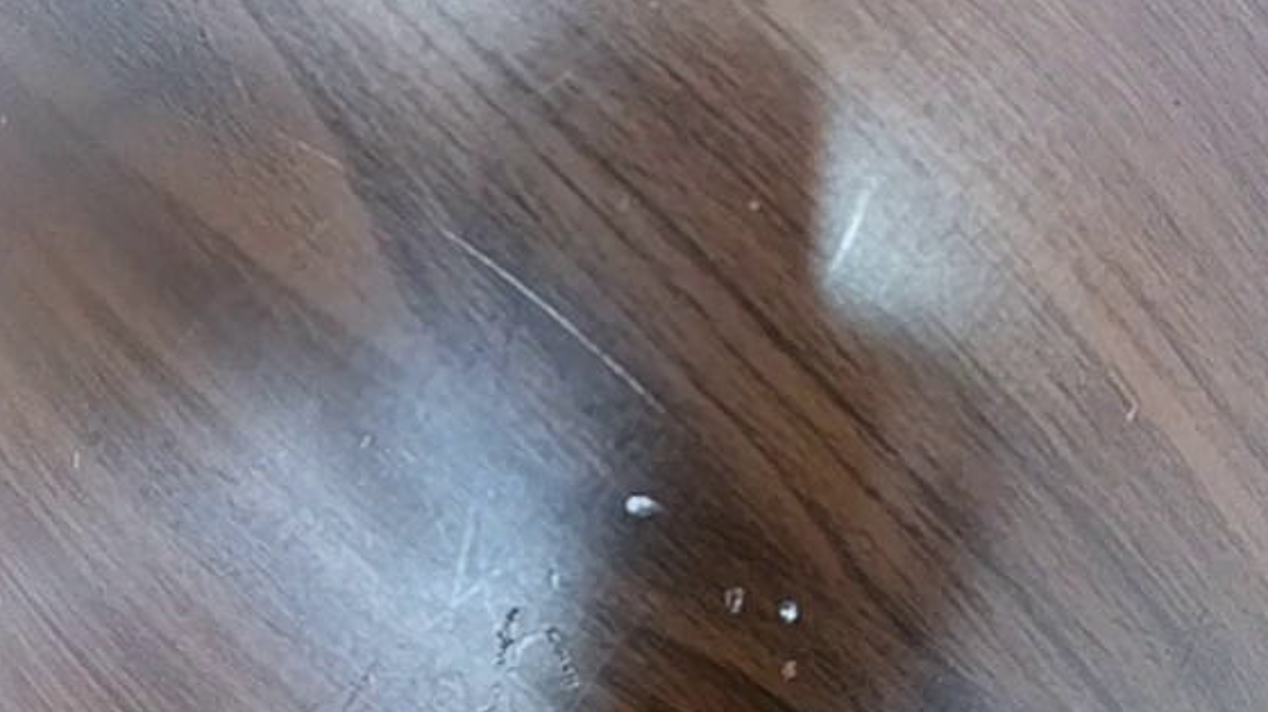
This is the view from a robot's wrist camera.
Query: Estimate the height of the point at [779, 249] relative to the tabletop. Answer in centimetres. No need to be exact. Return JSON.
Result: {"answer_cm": 0}
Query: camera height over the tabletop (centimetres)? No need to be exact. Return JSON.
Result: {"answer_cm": 8}
